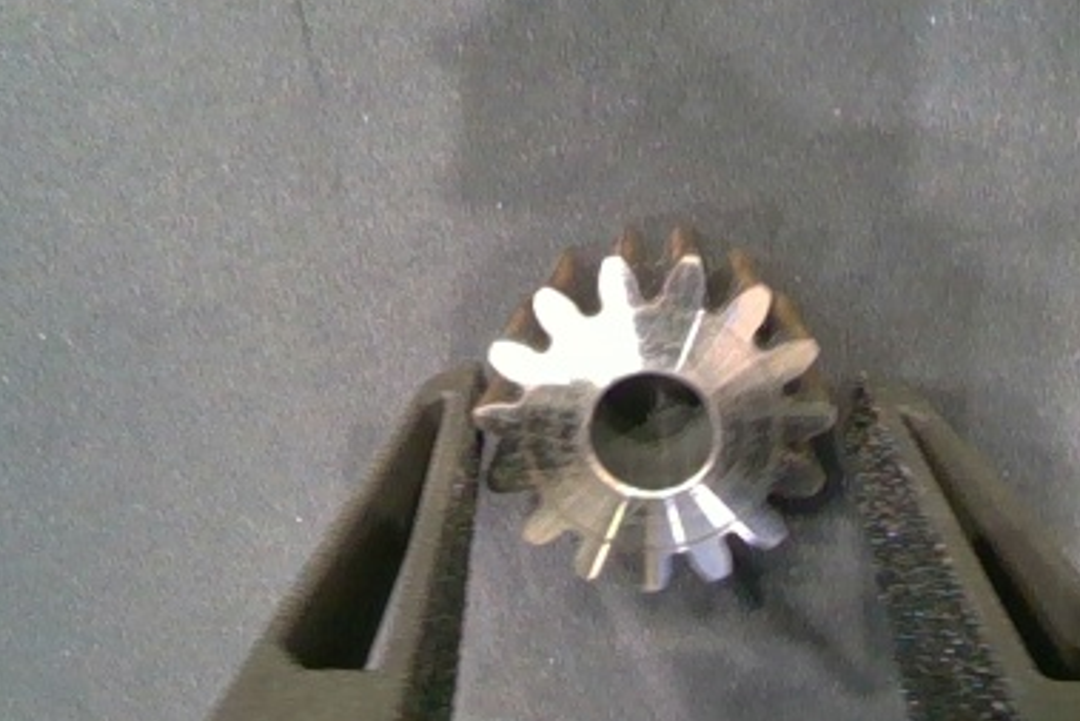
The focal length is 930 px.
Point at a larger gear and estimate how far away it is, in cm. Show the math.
Pixel: (656, 426)
Edge pixels: (598, 271), (727, 575)
Span in the image = √((727 − 598)² + (575 − 271)²) = 330 px
True span ≈ 4.4 cm
Distance = focal length × true span / span in the image = 930 × 4.4 / 330 = 12.4 cm
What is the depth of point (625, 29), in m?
0.12
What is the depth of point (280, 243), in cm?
13.3
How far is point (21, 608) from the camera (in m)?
0.16
